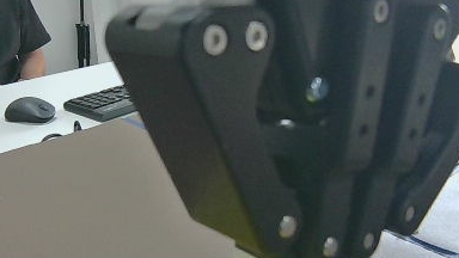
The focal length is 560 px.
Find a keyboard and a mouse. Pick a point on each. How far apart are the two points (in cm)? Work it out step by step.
Keyboard: pixel (101, 105), depth ≈ 111.0 cm
Mouse: pixel (26, 110), depth ≈ 109.1 cm
Difference in the image plane ≈ 14.3 cm
Depth difference = 111.0 − 109.1 = 1.9 cm
Distance = √(difference in the image plane² + depth difference²) = √(14.3² + 1.9²) = 14.4 cm
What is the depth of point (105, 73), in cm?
141.0
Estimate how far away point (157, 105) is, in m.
0.121
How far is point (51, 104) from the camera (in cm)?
119.4
